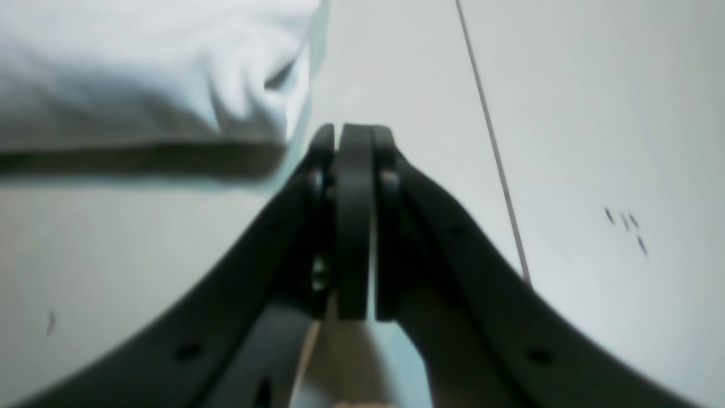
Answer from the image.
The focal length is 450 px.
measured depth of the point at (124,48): 13 centimetres
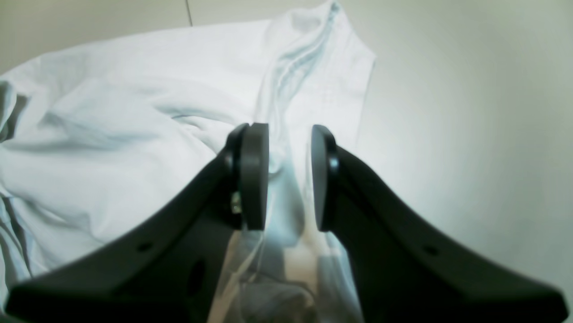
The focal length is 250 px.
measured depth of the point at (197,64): 18 centimetres
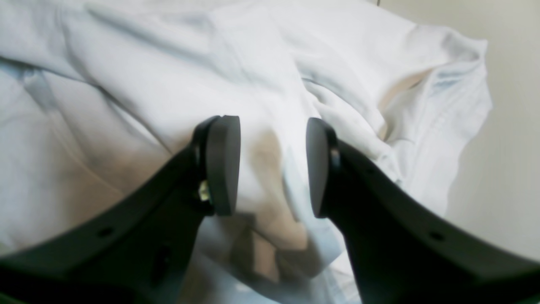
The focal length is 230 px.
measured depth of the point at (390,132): 15 centimetres
